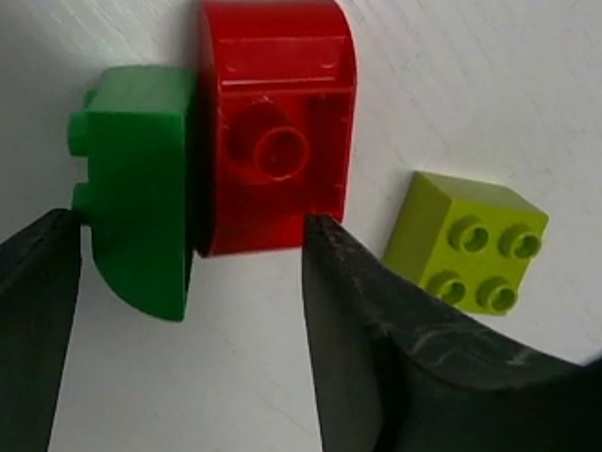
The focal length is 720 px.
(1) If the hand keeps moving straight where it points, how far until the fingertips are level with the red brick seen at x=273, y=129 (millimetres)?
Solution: 20 millimetres ahead.
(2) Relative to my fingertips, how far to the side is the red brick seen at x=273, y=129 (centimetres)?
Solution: 1.8 centimetres to the right to line up with the red brick seen at x=273, y=129.
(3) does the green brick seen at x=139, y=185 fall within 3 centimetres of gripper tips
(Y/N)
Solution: Y.
